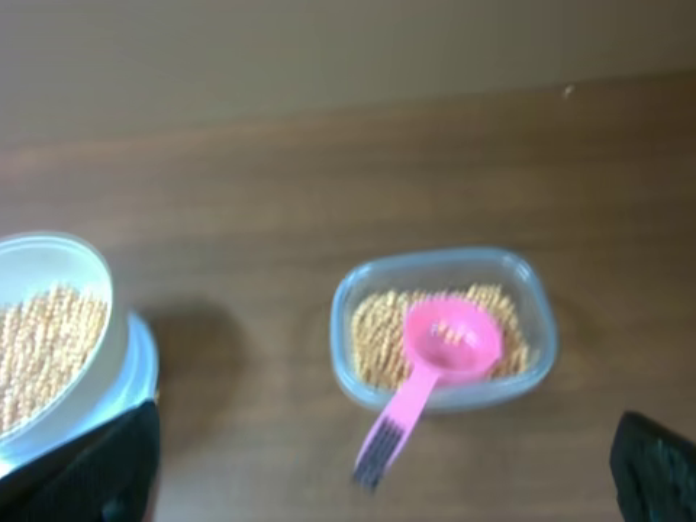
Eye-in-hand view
Where in the image can you see a bowl?
=> 89,268
At which pixel can you see any tub, and how far away, in centimeters?
=> 537,311, 33.9 cm
Locate a scoop and estimate the distance from the camera (centimeters).
=> 448,337, 36.9 cm
Which lies at the greater depth: the spot at 79,205 or the spot at 70,498? Answer in a sentence.
=> Of the two, the spot at 79,205 and the spot at 70,498, the farther is the spot at 79,205.
